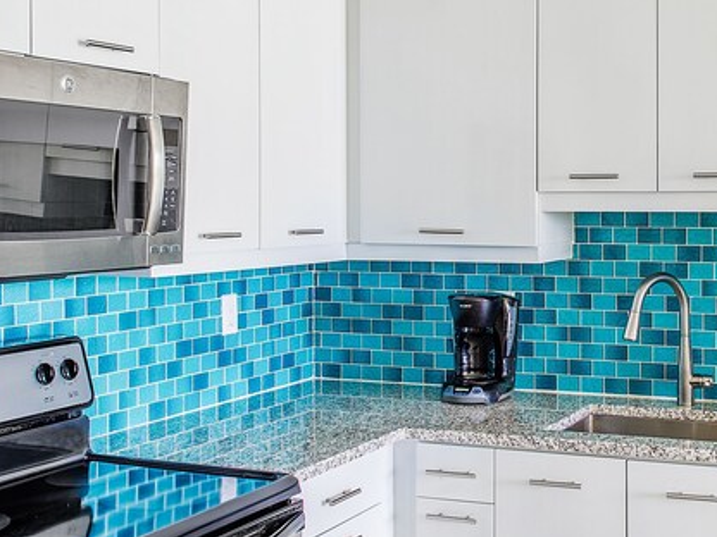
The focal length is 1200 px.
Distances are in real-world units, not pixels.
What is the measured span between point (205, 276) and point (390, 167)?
61 cm

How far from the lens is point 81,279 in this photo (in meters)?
3.04

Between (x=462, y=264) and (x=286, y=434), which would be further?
(x=462, y=264)

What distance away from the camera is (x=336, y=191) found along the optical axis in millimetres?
3508

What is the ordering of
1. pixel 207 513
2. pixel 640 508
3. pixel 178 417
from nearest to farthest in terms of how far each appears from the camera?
pixel 207 513 → pixel 640 508 → pixel 178 417

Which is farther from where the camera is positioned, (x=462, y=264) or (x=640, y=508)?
(x=462, y=264)

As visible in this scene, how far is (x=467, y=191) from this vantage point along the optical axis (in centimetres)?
340

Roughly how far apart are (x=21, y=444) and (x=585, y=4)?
71.1 inches

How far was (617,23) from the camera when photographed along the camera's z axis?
317 centimetres

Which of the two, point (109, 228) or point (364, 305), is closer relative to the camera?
point (109, 228)

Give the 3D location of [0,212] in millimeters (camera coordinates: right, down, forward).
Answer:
(-664, -103, 2370)

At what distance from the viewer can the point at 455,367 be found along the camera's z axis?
3.51 meters

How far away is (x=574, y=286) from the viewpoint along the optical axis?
140 inches

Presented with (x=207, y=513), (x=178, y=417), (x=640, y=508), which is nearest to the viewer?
(x=207, y=513)

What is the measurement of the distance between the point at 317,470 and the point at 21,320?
760 mm

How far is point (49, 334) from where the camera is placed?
116 inches

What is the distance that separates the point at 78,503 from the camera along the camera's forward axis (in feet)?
8.09

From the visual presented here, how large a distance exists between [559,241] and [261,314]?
36.7 inches

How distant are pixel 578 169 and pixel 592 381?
0.69 metres

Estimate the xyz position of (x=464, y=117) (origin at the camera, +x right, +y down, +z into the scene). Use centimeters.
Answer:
(30, -43, 340)

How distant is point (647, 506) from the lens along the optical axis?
2.83 m

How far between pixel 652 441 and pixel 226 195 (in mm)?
1207

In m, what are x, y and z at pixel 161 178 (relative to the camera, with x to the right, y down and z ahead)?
(-0.42, -0.19, 2.67)
